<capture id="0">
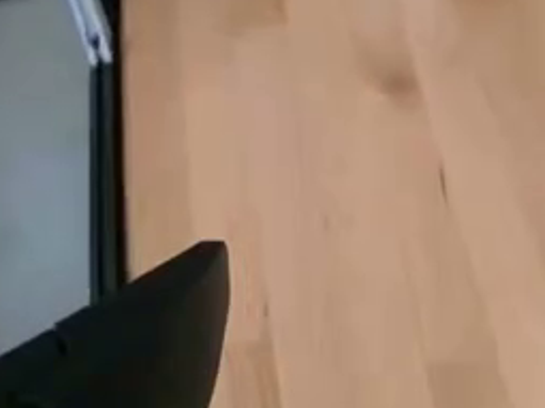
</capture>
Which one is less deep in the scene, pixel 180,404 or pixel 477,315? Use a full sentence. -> Of pixel 180,404 and pixel 477,315, the shallower in depth is pixel 180,404.
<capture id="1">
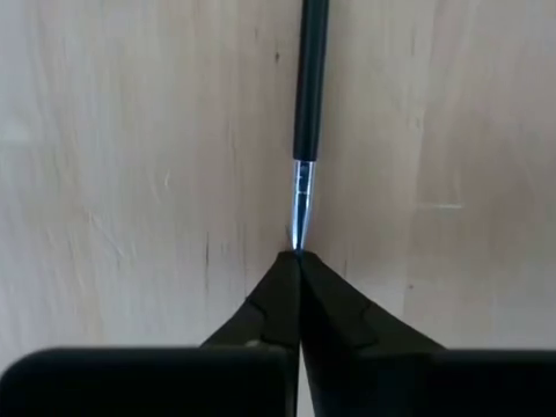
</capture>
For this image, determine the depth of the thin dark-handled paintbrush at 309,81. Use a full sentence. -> Looking through the camera, the thin dark-handled paintbrush at 309,81 is about 7 cm away.
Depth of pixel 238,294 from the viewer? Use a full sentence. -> Judging by eye, pixel 238,294 is 9 cm from the camera.
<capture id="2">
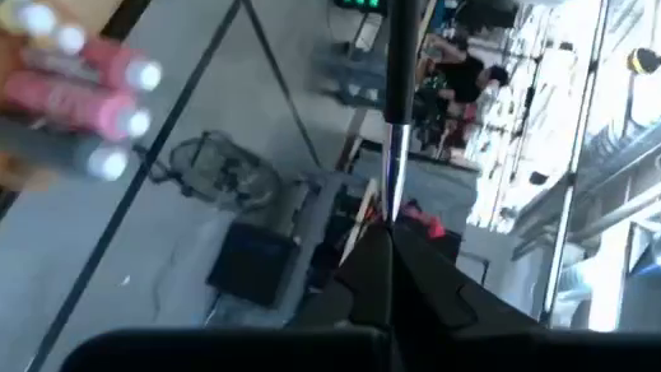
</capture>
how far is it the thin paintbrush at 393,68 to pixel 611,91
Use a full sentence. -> Between the thin paintbrush at 393,68 and pixel 611,91, the distance is 428 cm.
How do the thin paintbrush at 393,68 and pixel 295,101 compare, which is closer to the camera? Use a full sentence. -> Measured from the camera, the closer of the thin paintbrush at 393,68 and pixel 295,101 is the thin paintbrush at 393,68.
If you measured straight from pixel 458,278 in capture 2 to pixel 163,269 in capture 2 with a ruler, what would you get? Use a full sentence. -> The direct distance between pixel 458,278 in capture 2 and pixel 163,269 in capture 2 works out to 248 cm.
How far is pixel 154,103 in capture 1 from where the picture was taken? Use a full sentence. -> The image puts pixel 154,103 in capture 1 at a depth of 8 cm.
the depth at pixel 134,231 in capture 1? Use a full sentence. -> The range from the camera to pixel 134,231 in capture 1 is 9 cm.
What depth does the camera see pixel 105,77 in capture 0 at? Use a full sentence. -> The estimated depth of pixel 105,77 in capture 0 from the camera is 60 cm.
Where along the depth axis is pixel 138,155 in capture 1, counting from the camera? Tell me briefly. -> The depth at pixel 138,155 in capture 1 is 8 cm.
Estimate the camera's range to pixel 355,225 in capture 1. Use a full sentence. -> Measured from the camera, pixel 355,225 in capture 1 is 9 cm away.
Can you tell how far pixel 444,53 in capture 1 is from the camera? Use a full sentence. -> Pixel 444,53 in capture 1 has a depth from the camera of 7 cm.
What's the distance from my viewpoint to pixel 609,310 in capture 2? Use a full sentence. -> From where the picture was taken, pixel 609,310 in capture 2 is about 260 cm away.
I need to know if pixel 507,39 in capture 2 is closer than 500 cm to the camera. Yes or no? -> yes
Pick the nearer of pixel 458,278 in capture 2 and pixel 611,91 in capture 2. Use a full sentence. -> The nearer to the camera, of pixel 458,278 in capture 2 and pixel 611,91 in capture 2, is pixel 458,278 in capture 2.
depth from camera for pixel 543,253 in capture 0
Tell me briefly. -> Pixel 543,253 in capture 0 sits 45 cm from the camera.
